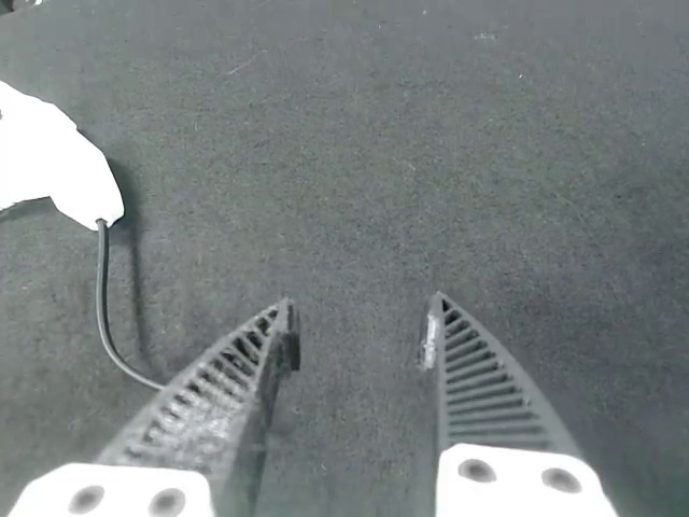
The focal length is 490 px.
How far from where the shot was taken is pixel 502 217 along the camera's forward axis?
21.4cm

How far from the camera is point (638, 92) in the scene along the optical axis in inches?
9.23

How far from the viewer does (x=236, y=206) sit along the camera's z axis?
0.241 m

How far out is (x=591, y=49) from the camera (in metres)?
0.252

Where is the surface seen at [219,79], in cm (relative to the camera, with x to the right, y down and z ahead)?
(-7.0, -10.1, 28.8)

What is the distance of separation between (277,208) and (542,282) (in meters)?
0.123

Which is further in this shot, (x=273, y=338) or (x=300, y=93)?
(x=300, y=93)

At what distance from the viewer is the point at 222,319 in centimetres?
21.2

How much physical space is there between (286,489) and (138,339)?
0.300 feet

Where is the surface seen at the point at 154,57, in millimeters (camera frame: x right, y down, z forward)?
(-115, -121, 308)

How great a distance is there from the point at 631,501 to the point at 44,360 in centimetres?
23.4

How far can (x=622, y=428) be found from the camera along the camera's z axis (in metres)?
0.168

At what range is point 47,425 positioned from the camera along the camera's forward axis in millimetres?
201

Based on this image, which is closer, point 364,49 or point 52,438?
point 52,438

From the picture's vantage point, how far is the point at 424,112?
251 mm

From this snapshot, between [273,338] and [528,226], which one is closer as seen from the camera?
[273,338]

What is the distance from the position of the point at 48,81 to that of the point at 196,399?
303mm

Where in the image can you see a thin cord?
(101, 312)
